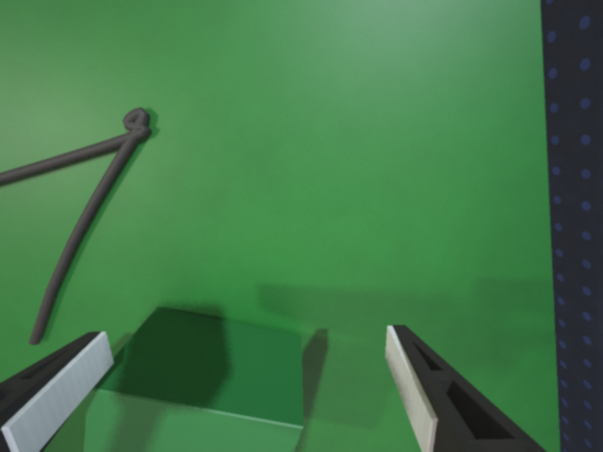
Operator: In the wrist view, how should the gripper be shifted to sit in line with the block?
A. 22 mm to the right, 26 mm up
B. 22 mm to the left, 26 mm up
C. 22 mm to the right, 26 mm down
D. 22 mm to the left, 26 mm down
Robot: D.
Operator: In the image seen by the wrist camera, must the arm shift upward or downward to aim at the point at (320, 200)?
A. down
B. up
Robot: B.
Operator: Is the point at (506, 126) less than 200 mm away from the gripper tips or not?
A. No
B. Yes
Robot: B.
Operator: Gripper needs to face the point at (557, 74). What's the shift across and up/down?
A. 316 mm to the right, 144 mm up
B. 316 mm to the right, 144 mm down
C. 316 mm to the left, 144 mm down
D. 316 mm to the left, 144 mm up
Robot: A.
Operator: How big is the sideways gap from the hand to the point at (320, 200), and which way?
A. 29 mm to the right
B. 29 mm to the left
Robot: A.
